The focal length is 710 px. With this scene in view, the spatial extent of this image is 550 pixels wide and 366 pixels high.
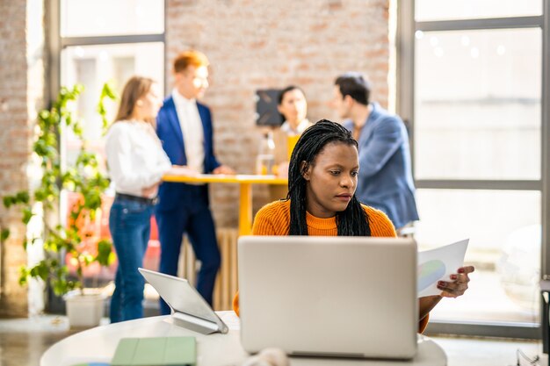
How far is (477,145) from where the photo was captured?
4512mm

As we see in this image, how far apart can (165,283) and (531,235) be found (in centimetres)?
320

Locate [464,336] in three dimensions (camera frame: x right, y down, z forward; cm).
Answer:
(119, 97, 446)

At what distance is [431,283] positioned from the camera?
176cm

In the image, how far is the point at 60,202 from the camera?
507cm

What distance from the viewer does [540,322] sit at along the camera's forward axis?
4340mm

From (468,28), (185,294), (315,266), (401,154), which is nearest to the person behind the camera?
(315,266)

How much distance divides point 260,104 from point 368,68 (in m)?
0.72

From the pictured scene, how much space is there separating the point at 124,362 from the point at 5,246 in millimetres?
3748

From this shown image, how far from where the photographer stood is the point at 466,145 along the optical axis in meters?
4.53

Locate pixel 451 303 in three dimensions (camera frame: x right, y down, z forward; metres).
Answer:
(1.14, 0.78, 4.59)

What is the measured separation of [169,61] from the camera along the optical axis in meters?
4.74

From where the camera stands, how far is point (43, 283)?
5.07 metres

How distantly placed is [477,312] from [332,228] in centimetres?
274

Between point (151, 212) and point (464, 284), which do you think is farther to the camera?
point (151, 212)

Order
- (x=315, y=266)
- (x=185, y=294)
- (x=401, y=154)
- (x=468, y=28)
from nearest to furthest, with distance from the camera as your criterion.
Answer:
(x=315, y=266) → (x=185, y=294) → (x=401, y=154) → (x=468, y=28)

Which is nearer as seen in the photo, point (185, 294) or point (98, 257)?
point (185, 294)

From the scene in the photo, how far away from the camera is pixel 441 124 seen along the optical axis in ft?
14.9

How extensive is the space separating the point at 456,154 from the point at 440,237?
54 centimetres

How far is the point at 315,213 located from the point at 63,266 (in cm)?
315

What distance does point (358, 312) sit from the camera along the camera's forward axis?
1406 mm

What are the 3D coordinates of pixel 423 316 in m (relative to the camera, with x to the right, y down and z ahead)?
(0.39, 0.35, 1.85)

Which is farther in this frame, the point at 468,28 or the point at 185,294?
the point at 468,28
